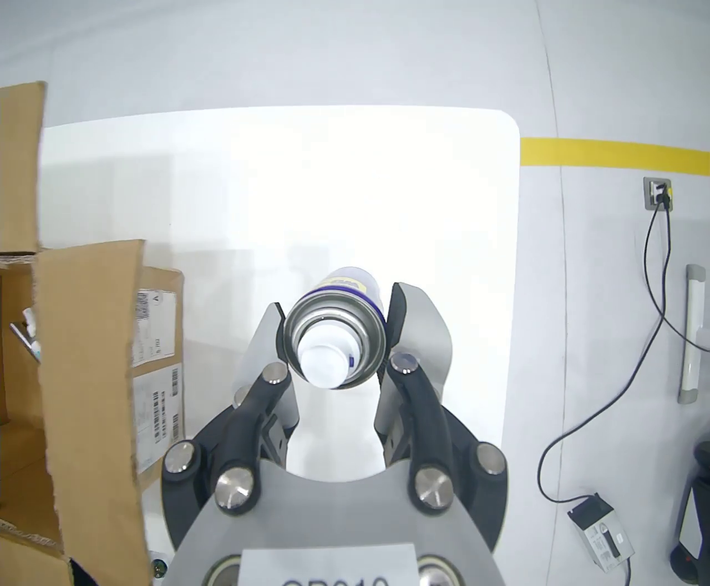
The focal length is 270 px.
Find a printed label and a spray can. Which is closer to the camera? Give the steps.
Printed label: at (153, 338), depth ≈ 28.2 cm
Spray can: at (334, 328), depth ≈ 9.2 cm
Compare the depths: 9.2 < 28.2
Closer to the camera: spray can
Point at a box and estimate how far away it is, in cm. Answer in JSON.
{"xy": [70, 481], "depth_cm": 18.4}
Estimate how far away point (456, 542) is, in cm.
5.7
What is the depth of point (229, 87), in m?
0.950
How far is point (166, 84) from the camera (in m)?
0.959
